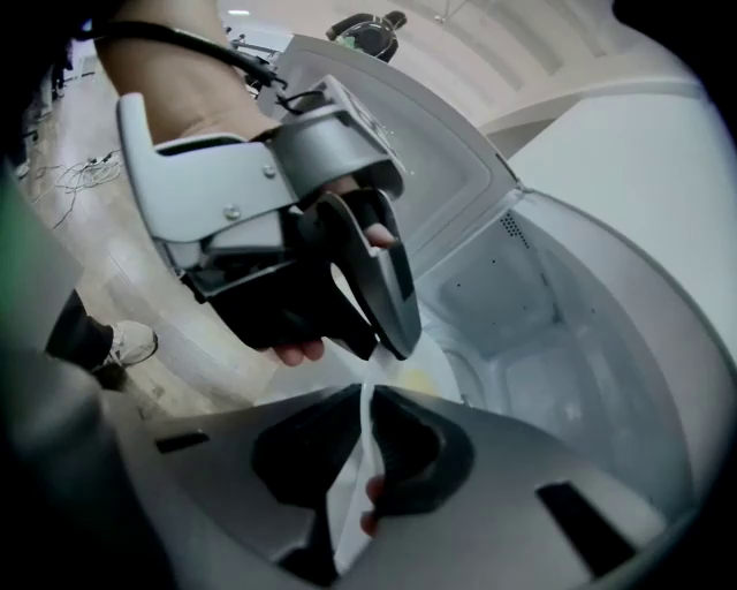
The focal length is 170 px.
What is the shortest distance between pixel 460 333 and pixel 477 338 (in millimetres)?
50

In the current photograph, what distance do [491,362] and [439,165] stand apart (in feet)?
1.171

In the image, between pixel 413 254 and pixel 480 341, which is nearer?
pixel 413 254

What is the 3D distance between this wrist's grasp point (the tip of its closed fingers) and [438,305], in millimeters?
201

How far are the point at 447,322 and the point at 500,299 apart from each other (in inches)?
3.71

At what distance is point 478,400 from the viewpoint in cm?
22.2

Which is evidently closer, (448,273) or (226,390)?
(448,273)

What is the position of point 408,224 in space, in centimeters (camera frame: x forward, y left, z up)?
(21.3, -5.1, 9.5)

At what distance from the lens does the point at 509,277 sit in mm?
210

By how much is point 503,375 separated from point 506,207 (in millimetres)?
305

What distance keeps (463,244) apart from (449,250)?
19 mm

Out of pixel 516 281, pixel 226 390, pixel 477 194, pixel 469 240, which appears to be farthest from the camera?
pixel 226 390

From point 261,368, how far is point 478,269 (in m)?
0.610

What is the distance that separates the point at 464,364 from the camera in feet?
0.810

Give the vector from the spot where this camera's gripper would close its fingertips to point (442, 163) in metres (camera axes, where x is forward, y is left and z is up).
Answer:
(0.049, -0.088, 0.201)

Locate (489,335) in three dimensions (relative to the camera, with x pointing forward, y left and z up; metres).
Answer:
(0.288, -0.229, -0.073)

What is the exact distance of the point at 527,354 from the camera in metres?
0.258

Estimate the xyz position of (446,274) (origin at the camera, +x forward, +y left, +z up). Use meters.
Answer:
(0.228, -0.107, 0.031)

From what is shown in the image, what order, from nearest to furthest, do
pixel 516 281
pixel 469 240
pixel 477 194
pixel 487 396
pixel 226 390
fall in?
1. pixel 477 194
2. pixel 469 240
3. pixel 516 281
4. pixel 487 396
5. pixel 226 390

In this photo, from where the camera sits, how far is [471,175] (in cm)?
15.1

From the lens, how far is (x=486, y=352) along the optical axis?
1.000 feet

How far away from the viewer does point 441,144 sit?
143mm

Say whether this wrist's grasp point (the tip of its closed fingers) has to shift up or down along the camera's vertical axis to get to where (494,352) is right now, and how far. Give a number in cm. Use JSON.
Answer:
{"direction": "down", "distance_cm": 5.9}

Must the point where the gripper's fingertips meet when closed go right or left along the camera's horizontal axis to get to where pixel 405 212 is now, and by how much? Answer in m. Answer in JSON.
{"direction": "right", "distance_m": 0.054}

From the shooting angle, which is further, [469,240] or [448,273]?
[448,273]

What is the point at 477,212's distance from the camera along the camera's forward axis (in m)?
0.171

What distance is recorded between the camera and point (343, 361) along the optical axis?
0.634ft
